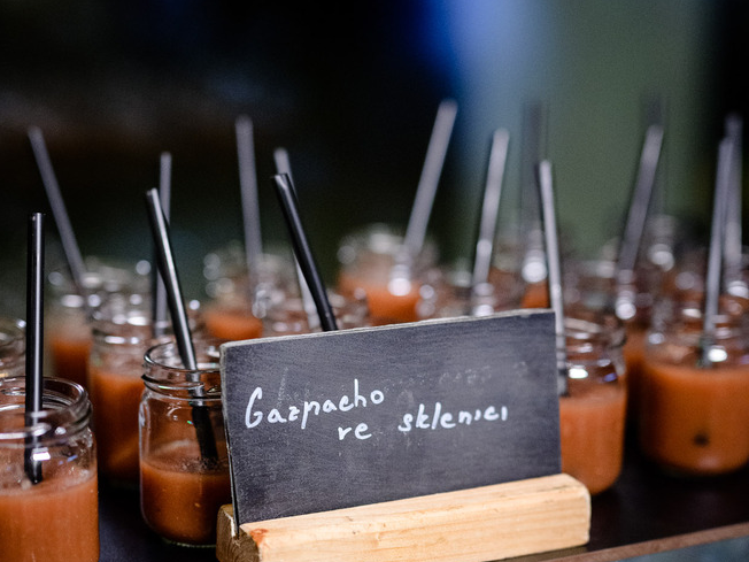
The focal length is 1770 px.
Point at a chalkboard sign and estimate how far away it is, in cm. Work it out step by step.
Location: (390, 413)
Edge pixels: (229, 438), (556, 385)
Apparent span = sqrt((556 - 229)^2 + (438 - 385)^2) = 331 px
True span: about 13.2 cm
Depth = focal length * true span / apparent span = 1770 * 13.2 / 331 = 70.6 cm
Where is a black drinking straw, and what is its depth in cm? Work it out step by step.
Location: (32, 344)
Edge pixels: (32, 483), (37, 212)
Apparent span = sqrt((37 - 32)^2 + (483 - 212)^2) = 271 px
True span: about 10.2 cm
Depth = focal length * true span / apparent span = 1770 * 10.2 / 271 = 66.6 cm
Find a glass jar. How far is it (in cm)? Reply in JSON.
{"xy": [26, 489], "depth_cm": 66.4}
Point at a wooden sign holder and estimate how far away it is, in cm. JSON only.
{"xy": [403, 537], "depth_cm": 69.6}
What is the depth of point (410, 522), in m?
0.697
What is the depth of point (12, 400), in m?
0.693
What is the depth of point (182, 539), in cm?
71.7
